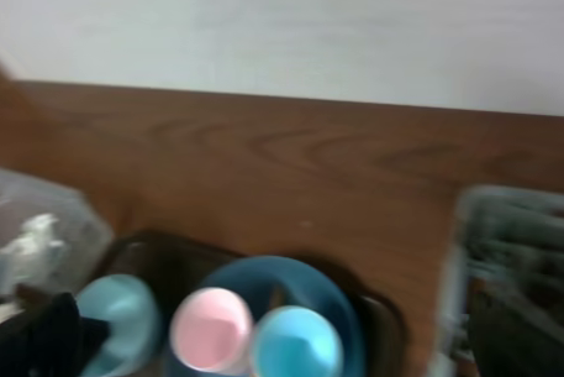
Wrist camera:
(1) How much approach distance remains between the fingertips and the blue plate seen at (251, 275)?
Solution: Estimated 30.5 cm.
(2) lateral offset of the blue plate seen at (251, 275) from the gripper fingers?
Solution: Roughly 1.9 cm to the left for the blue plate seen at (251, 275).
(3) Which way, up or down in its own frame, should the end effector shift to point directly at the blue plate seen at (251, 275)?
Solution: For pointing at the blue plate seen at (251, 275), the required vertical shift in the end effector's frame is down.
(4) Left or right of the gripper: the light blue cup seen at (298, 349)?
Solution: That's right.
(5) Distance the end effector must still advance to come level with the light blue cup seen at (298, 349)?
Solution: Something like 23.9 cm.
